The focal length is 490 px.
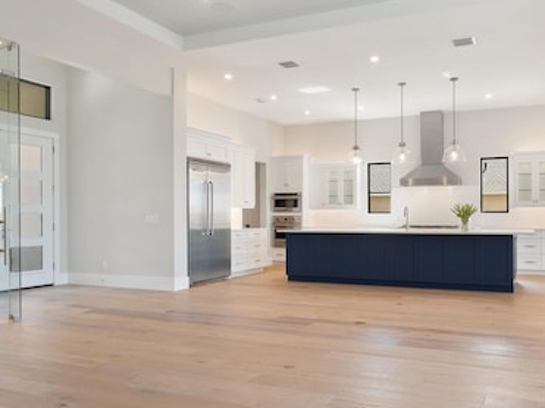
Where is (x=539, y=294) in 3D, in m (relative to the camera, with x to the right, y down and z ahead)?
(3.61, 1.22, 6.22)

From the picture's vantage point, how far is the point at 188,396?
2814mm

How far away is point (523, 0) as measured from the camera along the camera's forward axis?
4.64m

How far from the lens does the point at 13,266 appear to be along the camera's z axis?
5430 millimetres

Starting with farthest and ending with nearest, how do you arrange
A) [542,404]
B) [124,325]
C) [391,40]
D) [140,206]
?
[140,206] > [391,40] > [124,325] > [542,404]

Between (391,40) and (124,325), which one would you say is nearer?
(124,325)

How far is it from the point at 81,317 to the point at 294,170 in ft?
20.2

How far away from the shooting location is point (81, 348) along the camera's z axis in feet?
13.1

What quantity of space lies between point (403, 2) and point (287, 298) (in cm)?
372

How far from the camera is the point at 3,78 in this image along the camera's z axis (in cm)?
522

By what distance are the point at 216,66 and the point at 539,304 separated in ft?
17.2

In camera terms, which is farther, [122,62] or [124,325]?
[122,62]

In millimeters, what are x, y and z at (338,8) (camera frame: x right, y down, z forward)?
(741, -2132, 5431)

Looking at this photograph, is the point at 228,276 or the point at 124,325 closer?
the point at 124,325

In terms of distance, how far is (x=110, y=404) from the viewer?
8.98ft

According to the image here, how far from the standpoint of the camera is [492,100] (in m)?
8.67

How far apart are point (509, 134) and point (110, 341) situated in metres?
8.08

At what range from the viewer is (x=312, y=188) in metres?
10.7

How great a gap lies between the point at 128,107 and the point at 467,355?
599 centimetres

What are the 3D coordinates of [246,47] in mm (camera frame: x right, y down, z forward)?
(-301, -1922, 6232)

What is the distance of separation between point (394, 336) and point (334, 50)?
148 inches

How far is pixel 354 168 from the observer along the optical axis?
405 inches

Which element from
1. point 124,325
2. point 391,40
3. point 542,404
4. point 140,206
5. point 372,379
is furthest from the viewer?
point 140,206
